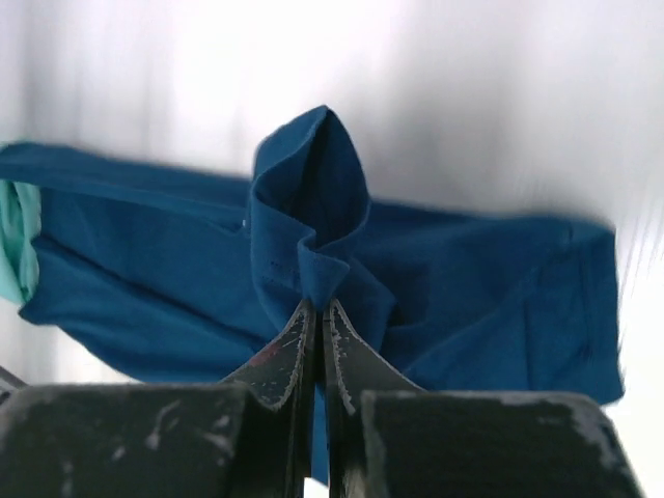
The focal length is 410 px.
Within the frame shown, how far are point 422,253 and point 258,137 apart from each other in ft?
0.564

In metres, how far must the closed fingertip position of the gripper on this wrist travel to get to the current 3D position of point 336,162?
0.064

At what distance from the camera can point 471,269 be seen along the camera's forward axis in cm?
26.6

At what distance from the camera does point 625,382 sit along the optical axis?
0.237m

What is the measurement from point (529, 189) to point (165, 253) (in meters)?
0.331

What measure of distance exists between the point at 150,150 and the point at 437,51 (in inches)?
11.36

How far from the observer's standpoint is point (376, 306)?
19.6 cm

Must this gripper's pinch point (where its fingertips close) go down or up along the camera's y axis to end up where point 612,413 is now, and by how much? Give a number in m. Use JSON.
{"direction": "down", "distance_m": 0.076}

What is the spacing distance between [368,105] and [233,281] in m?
0.190

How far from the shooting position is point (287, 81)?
325mm

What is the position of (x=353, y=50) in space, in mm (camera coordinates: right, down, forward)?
(16, -149, 297)

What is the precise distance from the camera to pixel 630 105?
224mm

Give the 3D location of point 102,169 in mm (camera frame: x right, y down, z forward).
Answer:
(-243, -88, 426)

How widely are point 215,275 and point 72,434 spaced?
35.7 cm

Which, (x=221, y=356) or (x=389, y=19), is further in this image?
(x=221, y=356)

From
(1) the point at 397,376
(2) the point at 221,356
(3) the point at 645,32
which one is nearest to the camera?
(1) the point at 397,376

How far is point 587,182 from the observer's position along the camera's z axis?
0.236 metres

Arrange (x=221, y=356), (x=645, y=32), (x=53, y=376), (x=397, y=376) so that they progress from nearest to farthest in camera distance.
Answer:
(x=397, y=376), (x=645, y=32), (x=221, y=356), (x=53, y=376)

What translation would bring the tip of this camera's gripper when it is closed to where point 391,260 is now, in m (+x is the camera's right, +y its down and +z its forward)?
(0.045, -0.014, 0.133)

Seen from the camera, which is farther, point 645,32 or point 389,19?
point 389,19

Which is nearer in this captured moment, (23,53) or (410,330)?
(410,330)

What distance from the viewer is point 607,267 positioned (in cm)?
23.3

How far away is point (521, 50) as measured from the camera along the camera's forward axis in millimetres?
246

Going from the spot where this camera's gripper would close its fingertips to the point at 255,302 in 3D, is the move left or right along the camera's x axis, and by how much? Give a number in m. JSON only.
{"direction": "left", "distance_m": 0.063}

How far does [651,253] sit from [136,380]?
472 millimetres

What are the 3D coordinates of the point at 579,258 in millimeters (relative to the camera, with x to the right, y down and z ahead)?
(147, 4, 239)

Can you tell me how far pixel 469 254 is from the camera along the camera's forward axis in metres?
0.266
